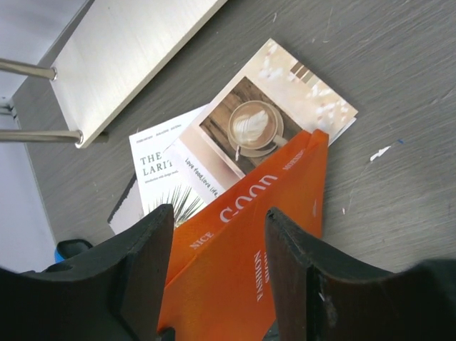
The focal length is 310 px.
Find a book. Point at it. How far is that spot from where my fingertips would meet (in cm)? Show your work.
Where the fingertips would meet: pixel (217, 211), depth ≈ 14.9 cm
Book: pixel (274, 102), depth ≈ 40.1 cm
Forward = object depth - fingertip depth = 40.1 - 14.9 = 25.2 cm
Right of the fingertips ≈ 7.0 cm
Down from the fingertips ≈ -11.0 cm
Distance = √(forward² + right² + down²) = √(25.2² + 7.0² + (-11.0)²) = 28.4 cm
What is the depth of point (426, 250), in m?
0.38
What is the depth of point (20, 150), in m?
0.95
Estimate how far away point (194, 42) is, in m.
0.53
